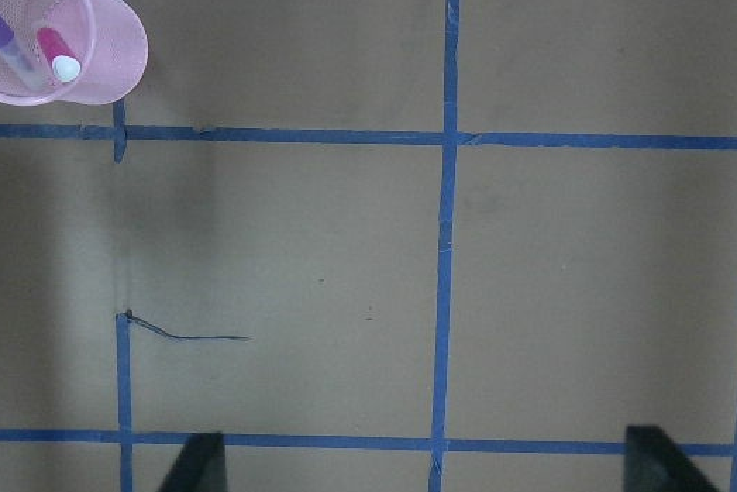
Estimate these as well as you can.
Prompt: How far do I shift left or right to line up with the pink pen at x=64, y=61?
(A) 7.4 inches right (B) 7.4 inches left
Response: B

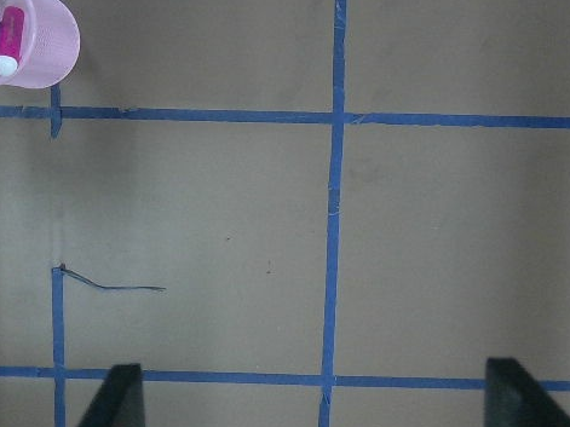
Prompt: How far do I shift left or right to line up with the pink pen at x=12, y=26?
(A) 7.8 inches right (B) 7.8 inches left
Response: B

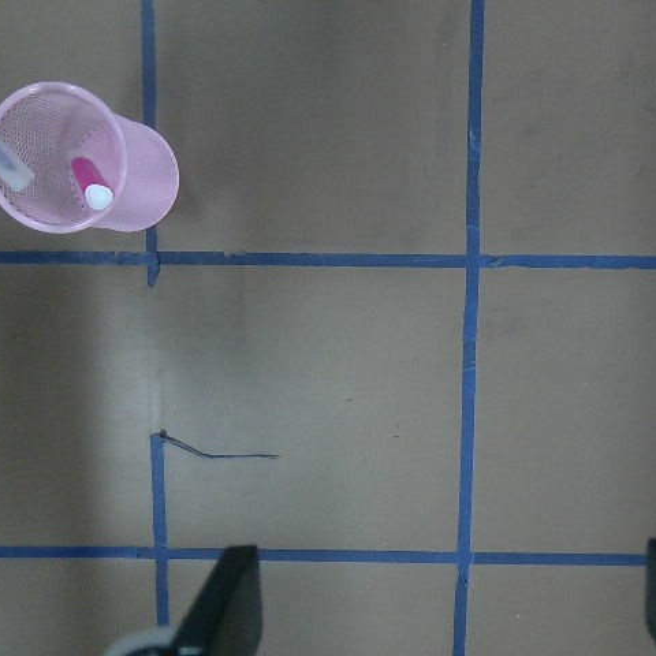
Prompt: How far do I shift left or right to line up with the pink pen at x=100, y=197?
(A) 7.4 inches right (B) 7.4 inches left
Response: B

